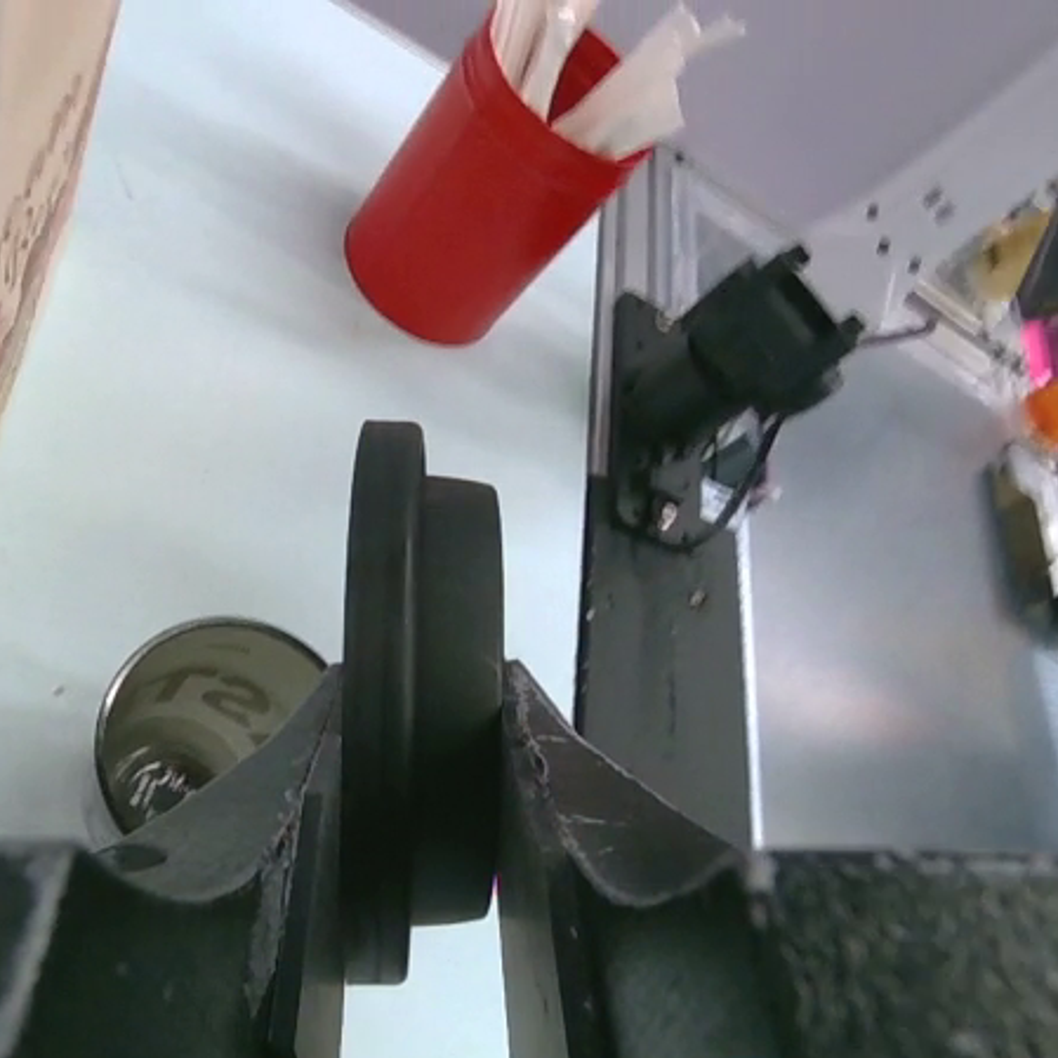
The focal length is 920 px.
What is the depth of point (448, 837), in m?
0.12
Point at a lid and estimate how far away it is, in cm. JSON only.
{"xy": [422, 613], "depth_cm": 12.2}
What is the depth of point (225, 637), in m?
0.32
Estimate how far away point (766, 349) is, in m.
0.50
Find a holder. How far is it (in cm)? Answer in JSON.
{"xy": [477, 177], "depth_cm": 44.9}
